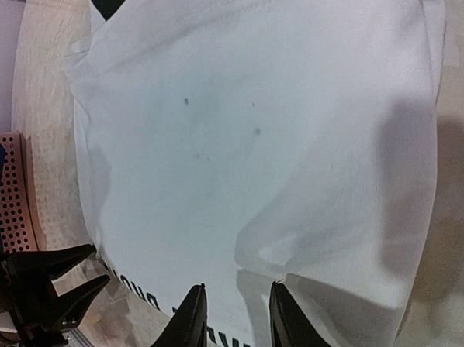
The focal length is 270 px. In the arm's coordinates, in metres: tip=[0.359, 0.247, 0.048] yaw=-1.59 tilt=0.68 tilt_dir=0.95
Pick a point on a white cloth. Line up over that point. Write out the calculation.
White cloth: pixel (254, 111)
Spot straight below the gripper: (263, 274)
Error right in the image: about -0.004 m
Error up in the image: about 0.072 m
Image right, in the arm's axes = (cos(yaw), sin(yaw)) = (cos(-1.59), sin(-1.59)) = (-0.019, -1.000)
Image up, in the arm's axes = (-sin(yaw), cos(yaw)) = (1.000, -0.019)
Move = error right * image right + error up * image up = -0.004 * (-0.019, -1.000) + 0.072 * (1.000, -0.019) = (0.072, 0.003) m
Goal = tip + move = (0.359, 0.247) + (0.072, 0.003) = (0.431, 0.250) m
Length of the move = sqrt(0.072^2 + 0.003^2) = 0.072 m
Lined up already (within 0.02 m)? 0.072 >= 0.02, so no
